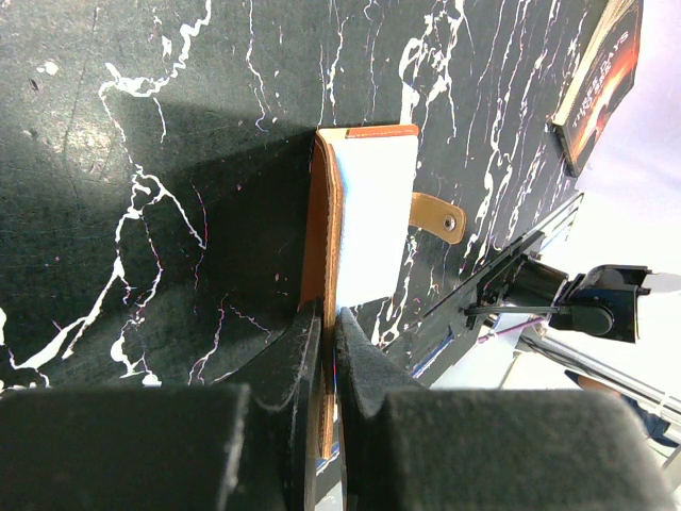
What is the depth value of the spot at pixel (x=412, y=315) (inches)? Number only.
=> 13.6
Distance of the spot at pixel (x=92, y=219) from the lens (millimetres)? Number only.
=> 123
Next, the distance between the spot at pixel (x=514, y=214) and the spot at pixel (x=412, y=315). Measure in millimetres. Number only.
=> 200
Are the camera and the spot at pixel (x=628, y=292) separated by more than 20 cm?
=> yes
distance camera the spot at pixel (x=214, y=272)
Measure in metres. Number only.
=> 0.167
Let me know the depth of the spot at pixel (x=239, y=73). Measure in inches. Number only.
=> 5.6
